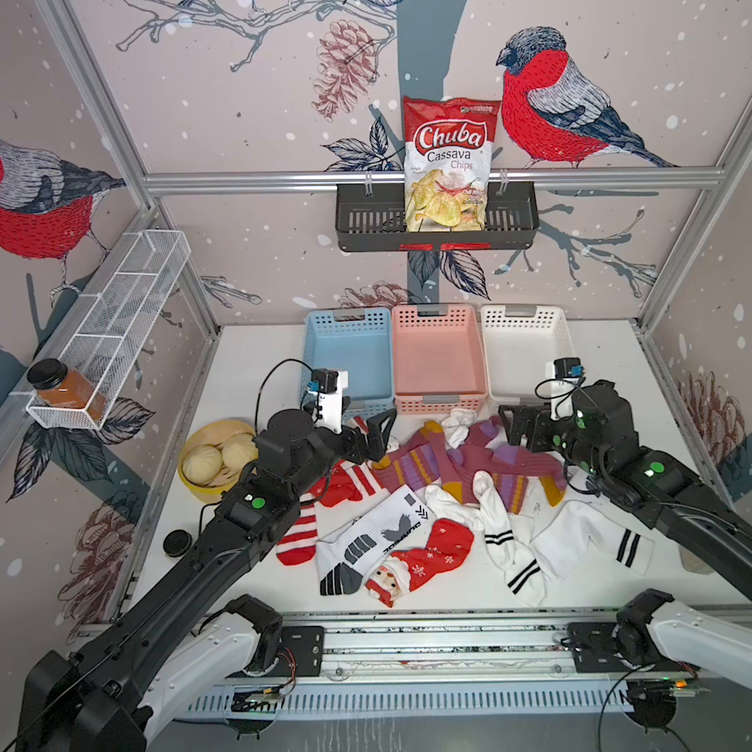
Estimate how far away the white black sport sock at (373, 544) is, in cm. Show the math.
Real size ≈ 23.2 cm
Edges: (318, 577), (428, 510)
Size in pixels = sqrt((428 - 318)^2 + (577 - 510)^2) = 129 px
Focal length ≈ 460 px
Depth = focal length * real size / size in pixels = 460 * 23.2 / 129 = 82.7 cm
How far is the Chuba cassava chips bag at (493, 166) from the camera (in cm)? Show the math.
Real size ≈ 23.8 cm
Edges: (485, 230), (501, 101)
Size in pixels = sqrt((501 - 485)^2 + (230 - 101)^2) = 130 px
Depth = focal length * real size / size in pixels = 460 * 23.8 / 130 = 84.2 cm
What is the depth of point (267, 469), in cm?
57.0
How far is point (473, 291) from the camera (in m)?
1.23
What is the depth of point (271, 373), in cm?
53.7
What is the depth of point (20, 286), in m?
0.69
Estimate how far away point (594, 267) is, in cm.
117.1
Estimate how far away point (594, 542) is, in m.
0.84
